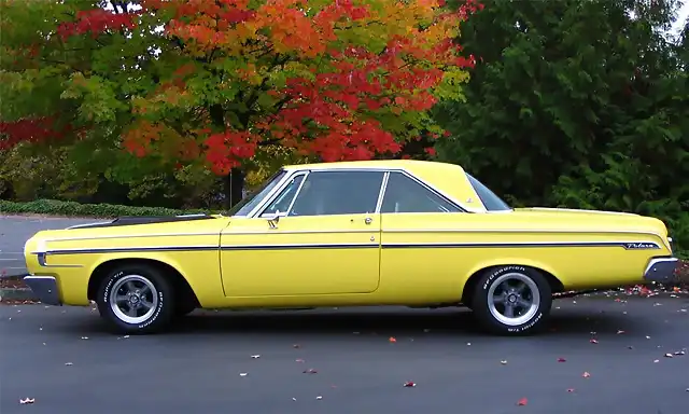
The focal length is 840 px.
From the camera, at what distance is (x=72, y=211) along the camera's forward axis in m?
34.3

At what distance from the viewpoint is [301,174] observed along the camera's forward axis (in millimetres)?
7828

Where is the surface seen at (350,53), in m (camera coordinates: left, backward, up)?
(-0.08, -10.88, 1.97)

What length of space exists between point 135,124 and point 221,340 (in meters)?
4.14

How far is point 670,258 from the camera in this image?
756cm

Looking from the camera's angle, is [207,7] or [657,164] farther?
[657,164]

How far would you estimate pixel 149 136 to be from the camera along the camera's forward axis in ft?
34.7

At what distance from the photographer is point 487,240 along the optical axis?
7551 mm

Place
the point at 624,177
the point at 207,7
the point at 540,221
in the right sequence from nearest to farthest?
the point at 540,221 < the point at 207,7 < the point at 624,177

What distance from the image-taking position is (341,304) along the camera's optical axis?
25.3 ft

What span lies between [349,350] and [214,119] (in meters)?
5.40

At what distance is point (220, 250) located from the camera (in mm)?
7645

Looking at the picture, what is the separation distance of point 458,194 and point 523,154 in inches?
255

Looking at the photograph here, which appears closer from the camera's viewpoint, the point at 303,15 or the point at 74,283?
the point at 74,283

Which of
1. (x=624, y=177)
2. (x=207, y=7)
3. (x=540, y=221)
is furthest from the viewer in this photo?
(x=624, y=177)

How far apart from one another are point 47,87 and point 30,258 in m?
3.64

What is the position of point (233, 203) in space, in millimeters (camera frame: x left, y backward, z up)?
(1694, -12844, 57)

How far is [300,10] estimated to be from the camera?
1045 centimetres

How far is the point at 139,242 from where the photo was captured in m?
7.73

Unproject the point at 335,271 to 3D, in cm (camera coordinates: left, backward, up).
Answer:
(8, -757, -57)

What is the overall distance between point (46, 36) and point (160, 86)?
1.83 metres

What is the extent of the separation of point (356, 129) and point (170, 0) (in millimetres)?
2838

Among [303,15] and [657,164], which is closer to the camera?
[303,15]
